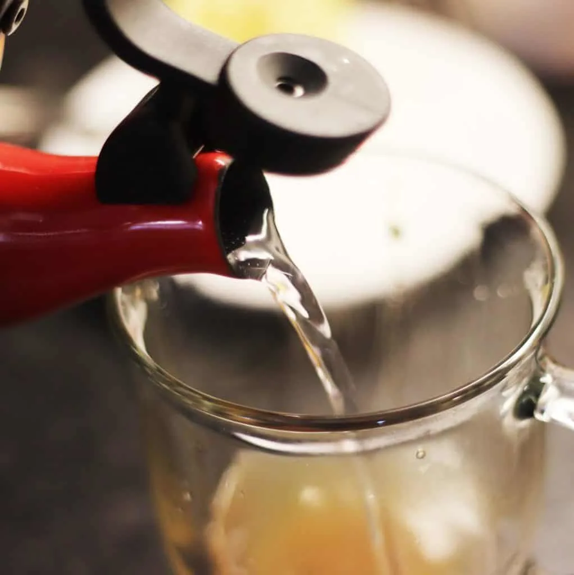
[request] What's the range from the camera to the glass mug rim near (367,418)?
A) 17.1 cm
B) 34.8 cm
C) 24.4 cm
D) 12.0 cm
[reply] C
[request] Estimate the distance from the camera to the metal spout lip near (240,204).
A) 14.5 cm
B) 66.8 cm
C) 40.1 cm
D) 24.1 cm
[reply] D
